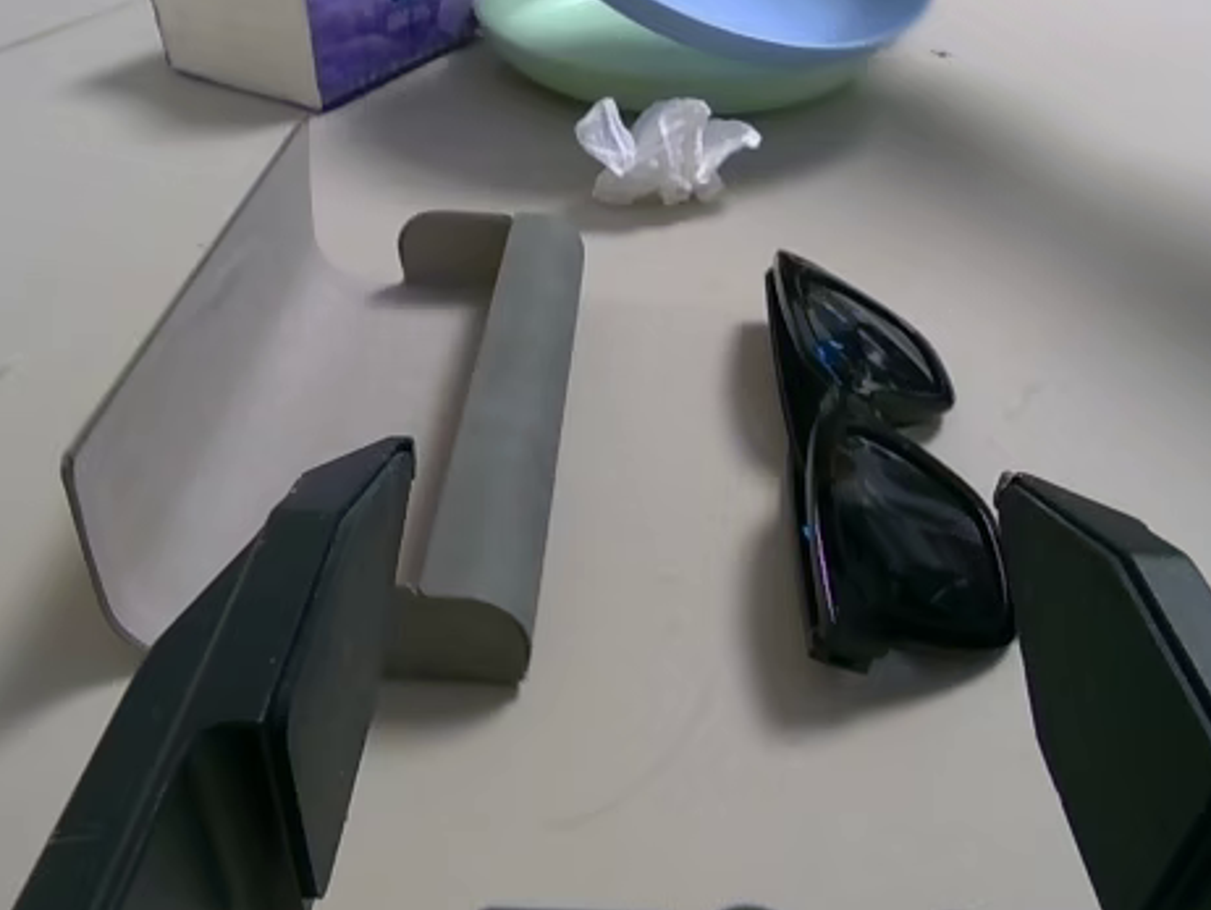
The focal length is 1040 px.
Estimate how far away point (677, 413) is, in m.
0.287
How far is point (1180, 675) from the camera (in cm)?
8.7
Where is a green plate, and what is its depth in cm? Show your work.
Pixel: (549, 22)
Edges: (476, 2), (796, 102)
Size in the image = √((796 - 476)² + (102 - 2)²) = 335 px
True size ≈ 14.9 cm
Distance = focal length × true size / size in the image = 1040 × 14.9 / 335 = 46.3 cm
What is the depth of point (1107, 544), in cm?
10.2
